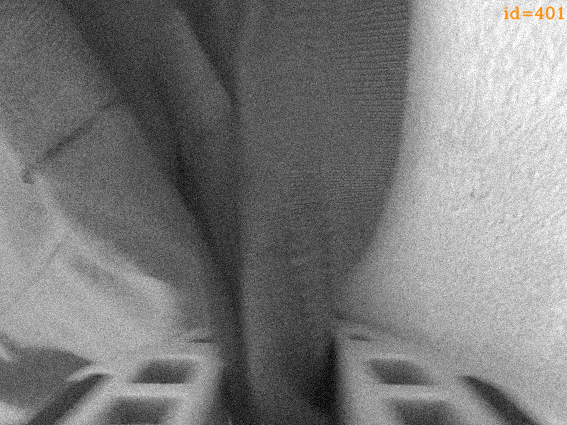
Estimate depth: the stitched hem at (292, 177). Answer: 6.8 cm.
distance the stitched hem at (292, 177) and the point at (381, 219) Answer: 2.2 cm.
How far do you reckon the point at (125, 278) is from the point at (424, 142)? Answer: 8.6 cm.
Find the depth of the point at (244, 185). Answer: 7.1 cm.
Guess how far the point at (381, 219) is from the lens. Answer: 7.4 cm.
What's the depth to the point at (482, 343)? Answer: 7.6 cm.
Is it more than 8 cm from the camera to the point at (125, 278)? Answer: Yep.
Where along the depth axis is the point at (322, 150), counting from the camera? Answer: 6.8 cm.
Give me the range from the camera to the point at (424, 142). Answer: 6.8 cm.
